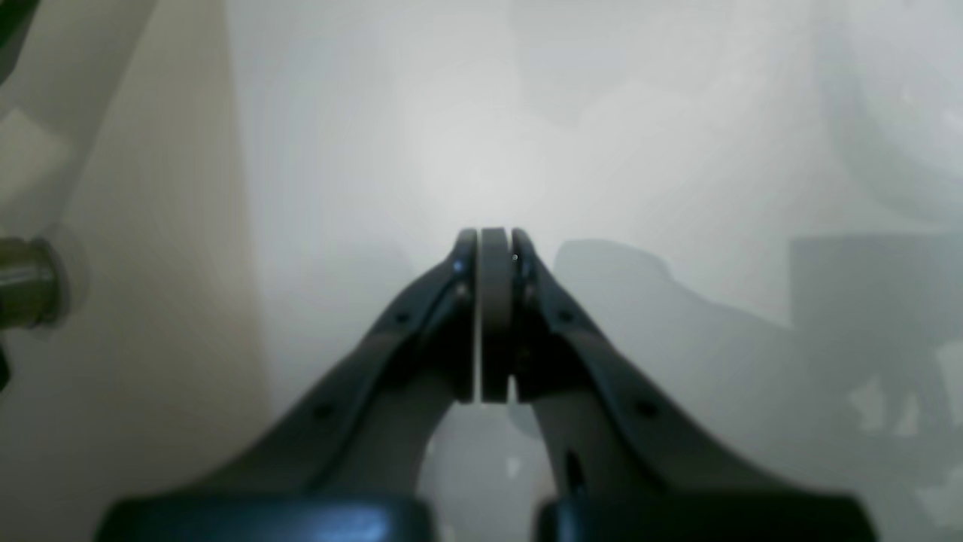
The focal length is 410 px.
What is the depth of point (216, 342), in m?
0.22
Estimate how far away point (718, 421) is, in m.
0.13
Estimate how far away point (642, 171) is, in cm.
13.3
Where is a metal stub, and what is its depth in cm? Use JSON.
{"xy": [22, 281], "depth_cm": 24.7}
